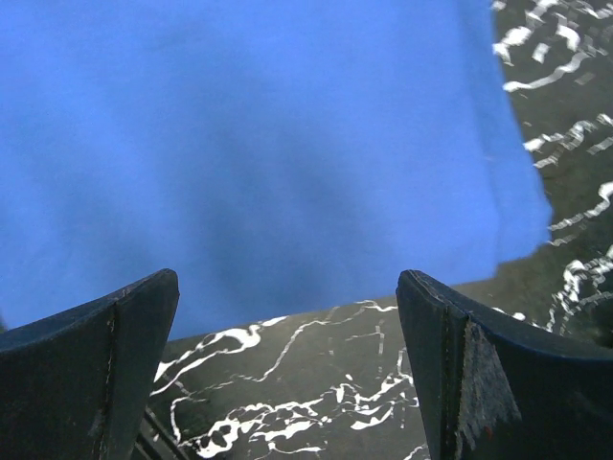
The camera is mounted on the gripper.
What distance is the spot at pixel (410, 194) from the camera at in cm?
25.6 cm

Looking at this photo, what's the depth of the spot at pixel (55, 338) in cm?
7.9 cm

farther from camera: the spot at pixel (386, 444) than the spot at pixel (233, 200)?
Yes

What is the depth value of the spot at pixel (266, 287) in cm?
26.8 cm

